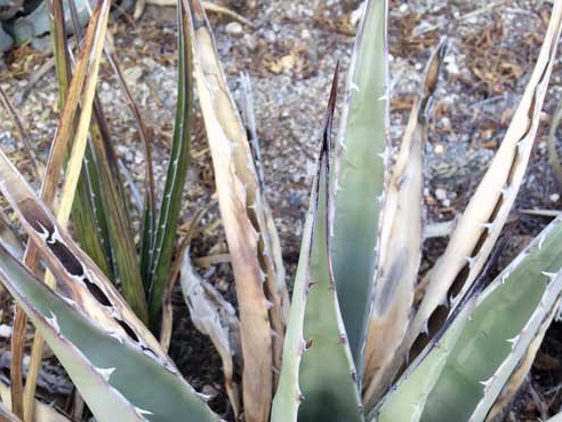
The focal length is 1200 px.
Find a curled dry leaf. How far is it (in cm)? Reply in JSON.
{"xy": [401, 245], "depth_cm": 97.0}
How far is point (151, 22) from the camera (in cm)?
132.8
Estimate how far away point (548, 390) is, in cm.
108.5
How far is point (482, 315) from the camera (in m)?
0.796
